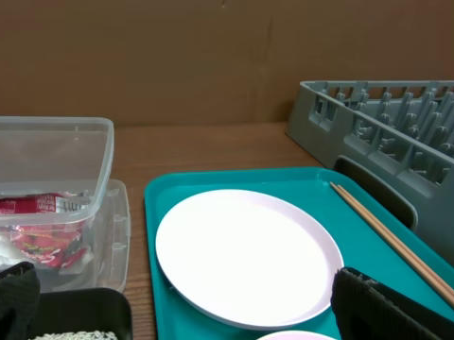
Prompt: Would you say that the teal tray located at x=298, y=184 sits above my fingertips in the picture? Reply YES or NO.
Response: YES

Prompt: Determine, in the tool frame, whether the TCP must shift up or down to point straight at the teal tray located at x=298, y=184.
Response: down

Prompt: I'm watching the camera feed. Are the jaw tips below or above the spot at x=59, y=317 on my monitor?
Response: above

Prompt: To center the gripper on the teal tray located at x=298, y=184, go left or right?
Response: right

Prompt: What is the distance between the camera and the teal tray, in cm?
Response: 45.3

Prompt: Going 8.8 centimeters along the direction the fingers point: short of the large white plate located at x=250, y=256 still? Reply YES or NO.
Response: YES

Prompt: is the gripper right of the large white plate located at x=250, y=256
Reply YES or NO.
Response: NO

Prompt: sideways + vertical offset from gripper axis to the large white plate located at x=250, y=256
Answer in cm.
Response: right 6.5, then down 14.9

